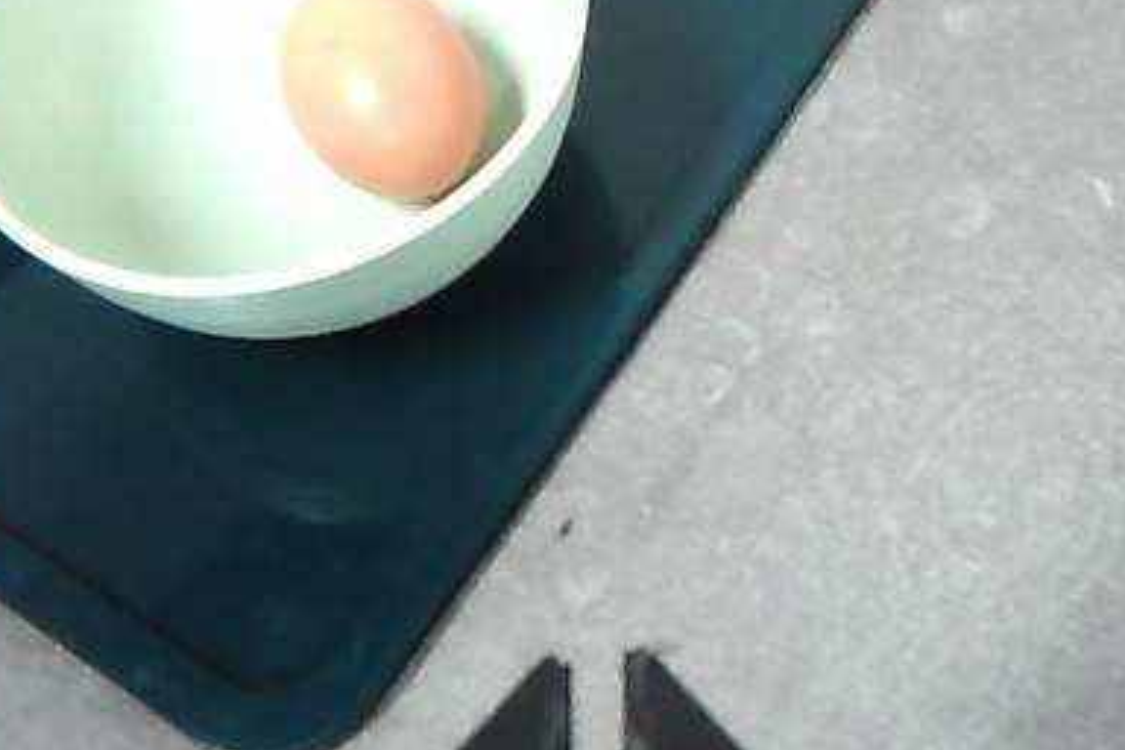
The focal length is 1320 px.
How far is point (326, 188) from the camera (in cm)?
31.7
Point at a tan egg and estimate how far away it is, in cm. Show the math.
Pixel: (385, 80)
Opposite edges: (282, 89), (487, 89)
Span in pixels = 487 − 282 = 205 px
Physical span ≈ 4.5 cm
Depth = focal length × physical span / span in pixels = 1320 × 4.5 / 205 = 29.0 cm
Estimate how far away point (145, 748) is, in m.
0.268
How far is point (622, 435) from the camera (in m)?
0.289
